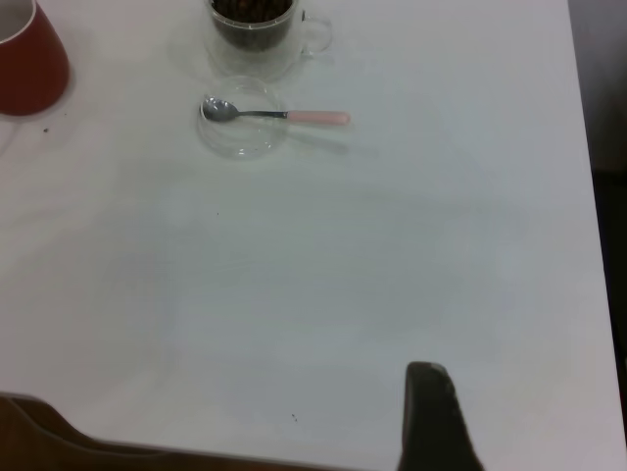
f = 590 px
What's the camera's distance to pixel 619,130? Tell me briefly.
Estimated at 1.02 m.
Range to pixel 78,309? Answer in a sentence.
Pixel 78,309 sits about 0.49 m away.
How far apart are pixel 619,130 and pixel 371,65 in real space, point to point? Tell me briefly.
Straight line: 0.62 m.
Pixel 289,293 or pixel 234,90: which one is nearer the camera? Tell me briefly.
Looks like pixel 289,293.
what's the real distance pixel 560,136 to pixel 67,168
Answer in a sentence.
I'd say 0.47 m.
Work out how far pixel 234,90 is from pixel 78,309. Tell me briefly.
Close to 0.26 m.
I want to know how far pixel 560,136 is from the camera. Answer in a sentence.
It's roughly 0.59 m from the lens.
